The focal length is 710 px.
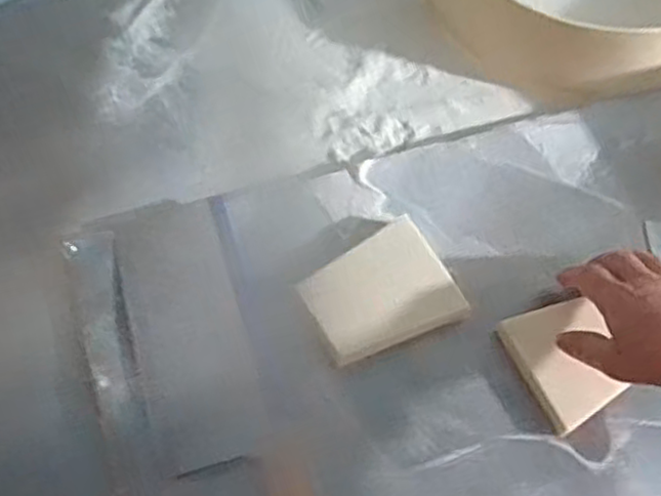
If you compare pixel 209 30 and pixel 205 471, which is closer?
pixel 205 471

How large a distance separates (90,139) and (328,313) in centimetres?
27.9

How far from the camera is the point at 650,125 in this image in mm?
678

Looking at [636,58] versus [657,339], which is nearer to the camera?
[657,339]

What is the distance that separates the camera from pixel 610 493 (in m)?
0.53

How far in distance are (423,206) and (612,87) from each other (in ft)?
0.67

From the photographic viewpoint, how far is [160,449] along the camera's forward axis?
0.50 meters

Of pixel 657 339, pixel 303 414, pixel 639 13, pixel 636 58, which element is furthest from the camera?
pixel 639 13

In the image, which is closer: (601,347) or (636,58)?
(601,347)

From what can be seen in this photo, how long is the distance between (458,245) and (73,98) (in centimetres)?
37.2

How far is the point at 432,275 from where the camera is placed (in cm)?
56.1

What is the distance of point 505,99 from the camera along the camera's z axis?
701 mm

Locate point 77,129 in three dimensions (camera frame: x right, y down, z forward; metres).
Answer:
(-0.231, -0.106, 0.640)

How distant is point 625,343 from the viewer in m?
0.49

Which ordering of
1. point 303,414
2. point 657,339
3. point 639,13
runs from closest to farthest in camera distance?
point 657,339 → point 303,414 → point 639,13

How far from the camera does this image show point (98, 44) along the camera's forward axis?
68.1cm

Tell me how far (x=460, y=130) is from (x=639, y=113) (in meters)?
0.16

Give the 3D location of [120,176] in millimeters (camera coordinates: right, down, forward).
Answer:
(-187, -62, 624)

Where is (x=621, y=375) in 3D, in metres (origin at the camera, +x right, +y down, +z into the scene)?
(0.194, 0.087, 0.490)

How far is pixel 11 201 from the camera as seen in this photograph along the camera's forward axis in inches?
23.89

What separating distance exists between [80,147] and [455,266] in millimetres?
346

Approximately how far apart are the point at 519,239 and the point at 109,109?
15.04 inches

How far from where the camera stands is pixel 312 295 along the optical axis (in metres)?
0.54
